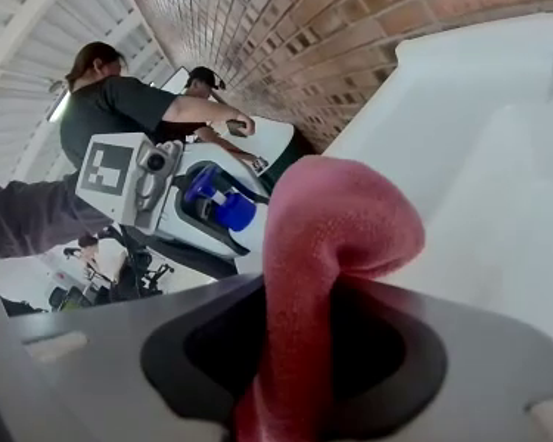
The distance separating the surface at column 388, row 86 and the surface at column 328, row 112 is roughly 58.0 centimeters.
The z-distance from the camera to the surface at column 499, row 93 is 16.3 centimeters.
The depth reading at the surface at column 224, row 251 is 20.7 centimeters.
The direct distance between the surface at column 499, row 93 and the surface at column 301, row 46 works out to 59.7 centimeters.
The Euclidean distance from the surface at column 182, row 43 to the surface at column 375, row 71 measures 218.8 centimeters.
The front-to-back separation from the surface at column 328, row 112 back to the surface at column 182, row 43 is 81.9 centimeters.
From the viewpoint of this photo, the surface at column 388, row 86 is 32.0 centimeters away.
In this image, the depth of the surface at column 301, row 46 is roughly 55.6 centimeters.
